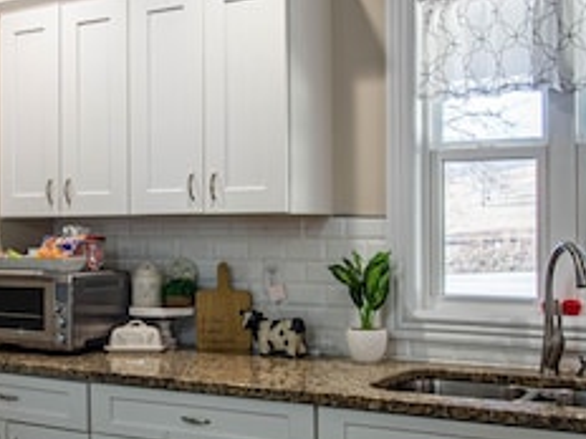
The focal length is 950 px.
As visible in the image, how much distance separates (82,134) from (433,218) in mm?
1285

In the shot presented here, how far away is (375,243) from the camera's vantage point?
3195 mm

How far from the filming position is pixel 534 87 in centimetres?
298

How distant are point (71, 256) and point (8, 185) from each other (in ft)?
1.37

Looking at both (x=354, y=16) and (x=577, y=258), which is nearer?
(x=577, y=258)

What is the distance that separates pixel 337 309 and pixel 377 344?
25cm

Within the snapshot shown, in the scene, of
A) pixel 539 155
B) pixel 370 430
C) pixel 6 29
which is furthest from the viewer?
pixel 6 29

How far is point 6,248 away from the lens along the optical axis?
147 inches

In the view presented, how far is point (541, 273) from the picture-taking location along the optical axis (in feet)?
9.80

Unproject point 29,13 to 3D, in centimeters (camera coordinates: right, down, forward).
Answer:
(-98, -76, 356)

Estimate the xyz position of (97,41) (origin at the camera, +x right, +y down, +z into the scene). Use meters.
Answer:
(-0.69, -0.62, 3.40)

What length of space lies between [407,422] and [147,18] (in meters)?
1.69

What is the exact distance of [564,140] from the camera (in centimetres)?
297

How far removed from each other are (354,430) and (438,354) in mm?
702

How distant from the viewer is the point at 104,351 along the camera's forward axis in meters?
3.31

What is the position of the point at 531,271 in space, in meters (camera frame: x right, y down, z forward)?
(0.75, 0.17, 3.01)

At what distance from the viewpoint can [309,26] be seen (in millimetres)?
3149

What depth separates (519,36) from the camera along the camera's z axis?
119 inches

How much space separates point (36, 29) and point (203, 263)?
106 centimetres

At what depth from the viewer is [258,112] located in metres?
3.06

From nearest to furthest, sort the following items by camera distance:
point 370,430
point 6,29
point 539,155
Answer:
point 370,430 → point 539,155 → point 6,29

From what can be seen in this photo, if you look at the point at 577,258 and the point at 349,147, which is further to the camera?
the point at 349,147
